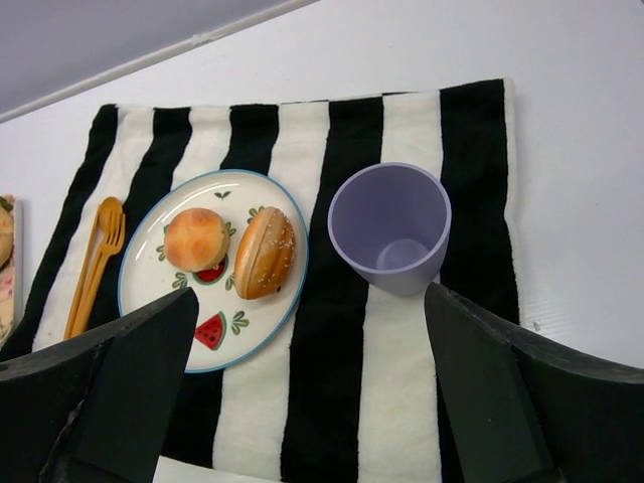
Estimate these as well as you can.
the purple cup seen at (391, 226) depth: 13.0in
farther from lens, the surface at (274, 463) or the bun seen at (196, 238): the bun seen at (196, 238)
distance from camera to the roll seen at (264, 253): 12.8in
